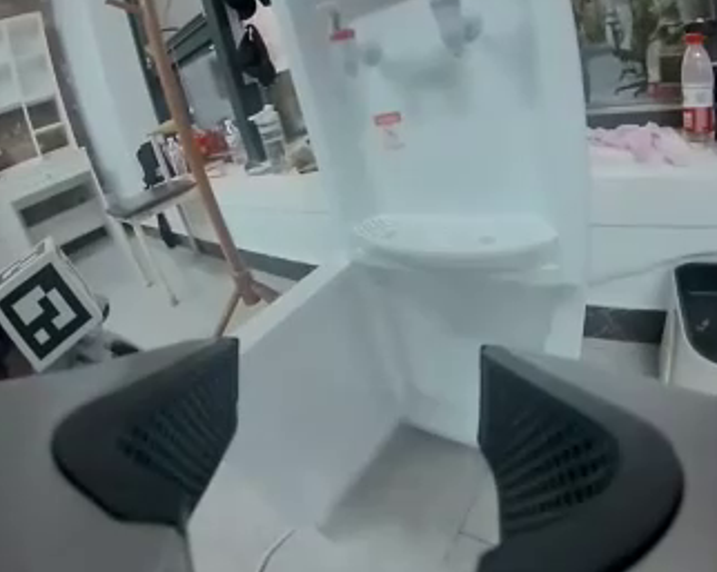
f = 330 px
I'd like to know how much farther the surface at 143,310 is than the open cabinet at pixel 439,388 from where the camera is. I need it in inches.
The front-to-back separation from the open cabinet at pixel 439,388 back to the surface at 143,310 is 30.6 inches.
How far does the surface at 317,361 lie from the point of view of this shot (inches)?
Relative to the camera, the surface at 317,361 sits at a depth of 18.0 inches.
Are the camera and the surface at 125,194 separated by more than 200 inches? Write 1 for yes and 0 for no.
0
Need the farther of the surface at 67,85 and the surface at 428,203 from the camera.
Of the surface at 67,85 and the surface at 428,203, the more remote from the camera is the surface at 67,85.
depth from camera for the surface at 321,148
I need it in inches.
The surface at 321,148 sits 14.7 inches from the camera.
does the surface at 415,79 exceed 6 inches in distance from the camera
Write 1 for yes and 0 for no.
1
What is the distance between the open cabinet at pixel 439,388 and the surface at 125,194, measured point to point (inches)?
A string stretched from the open cabinet at pixel 439,388 to the surface at 125,194 would measure 101.2 inches.
